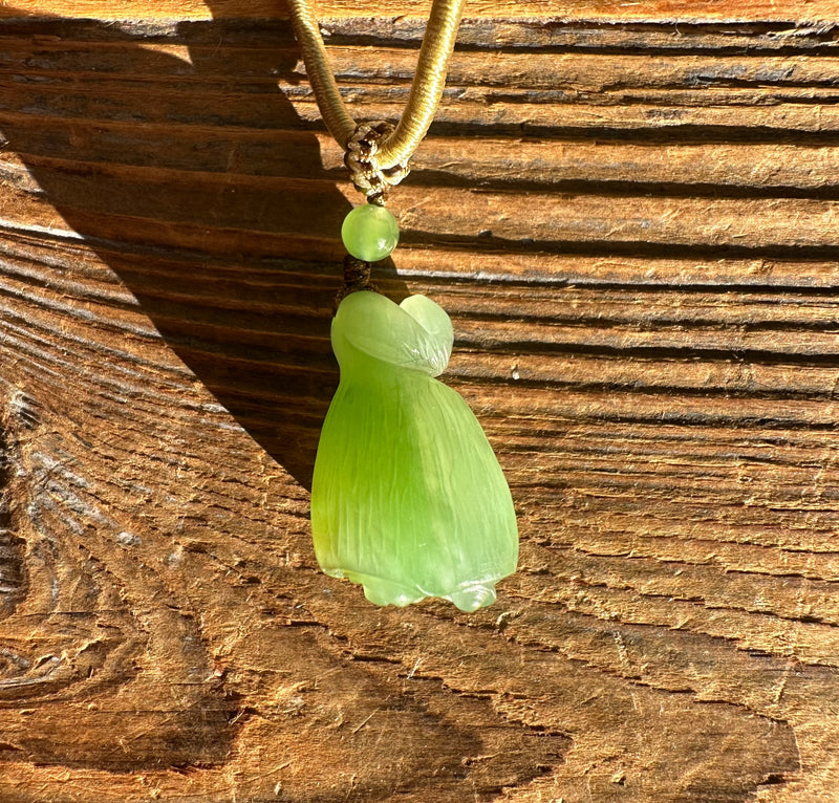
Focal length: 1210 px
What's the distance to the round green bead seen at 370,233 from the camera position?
129 mm
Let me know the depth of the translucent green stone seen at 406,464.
126 mm
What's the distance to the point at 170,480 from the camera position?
138 mm
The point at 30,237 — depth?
140 mm
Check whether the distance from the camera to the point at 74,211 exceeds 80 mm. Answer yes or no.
yes
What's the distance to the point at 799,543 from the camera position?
133 mm
